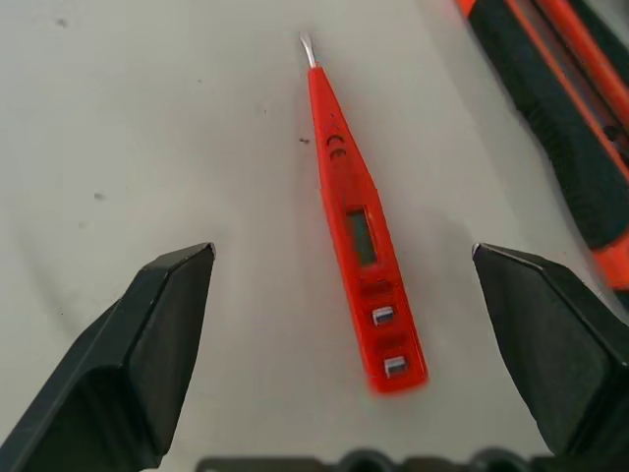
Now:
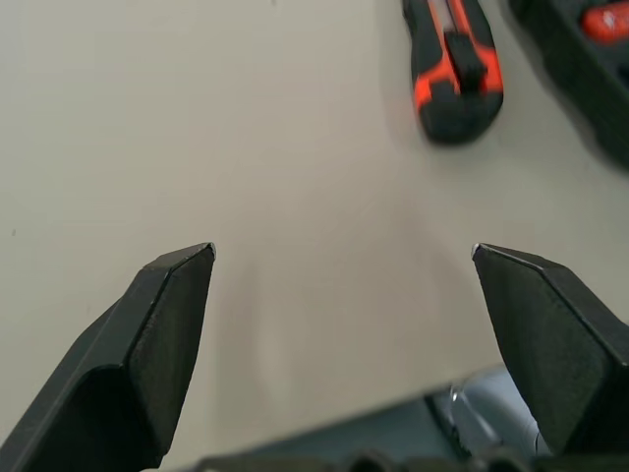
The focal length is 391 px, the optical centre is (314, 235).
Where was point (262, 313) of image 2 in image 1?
out of view
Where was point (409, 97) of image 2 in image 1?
[568, 235]
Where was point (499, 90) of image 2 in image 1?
out of view
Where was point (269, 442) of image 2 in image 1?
out of view
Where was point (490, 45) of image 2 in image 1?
out of view
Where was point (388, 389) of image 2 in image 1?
out of view
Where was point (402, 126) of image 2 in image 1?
hidden
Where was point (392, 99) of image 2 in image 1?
[545, 246]
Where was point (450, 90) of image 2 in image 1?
out of view
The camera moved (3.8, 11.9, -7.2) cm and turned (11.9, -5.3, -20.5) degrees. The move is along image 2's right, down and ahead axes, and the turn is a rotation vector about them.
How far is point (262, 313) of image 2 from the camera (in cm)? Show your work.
Same point in image 1: out of view, so can't triangulate
Estimated depth: about 15.2 cm
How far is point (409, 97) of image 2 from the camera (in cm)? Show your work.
Same point in image 1: (568, 235)
Lens distortion: small
Corrected for the turn = (568, 235) rotated by (-11.9, 5.3, 20.5) degrees = (603, 427)
Shift in y = 427 - 97 = 330 px
Pixels from centre = 427 - 235 = 192 px
Depth = (focal length * move down - pixels from centre * move ahead) / shift = (391 * 11.9 - 192 * (-7.2)) / 330 = (4652.9 - (-1382.4)) / 330 = 6035.3 / 330 = 18.3 cm
